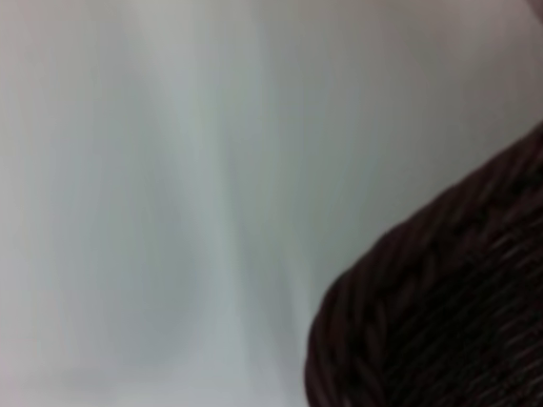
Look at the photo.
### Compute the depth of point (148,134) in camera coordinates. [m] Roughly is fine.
The depth is 0.27 m.

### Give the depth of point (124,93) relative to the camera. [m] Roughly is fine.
It's roughly 0.26 m from the lens.

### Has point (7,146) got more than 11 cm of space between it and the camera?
yep

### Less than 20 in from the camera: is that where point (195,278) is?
yep

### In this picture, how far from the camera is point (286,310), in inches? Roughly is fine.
Looks like 11 in.

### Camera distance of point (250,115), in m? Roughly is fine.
Approximately 0.27 m.

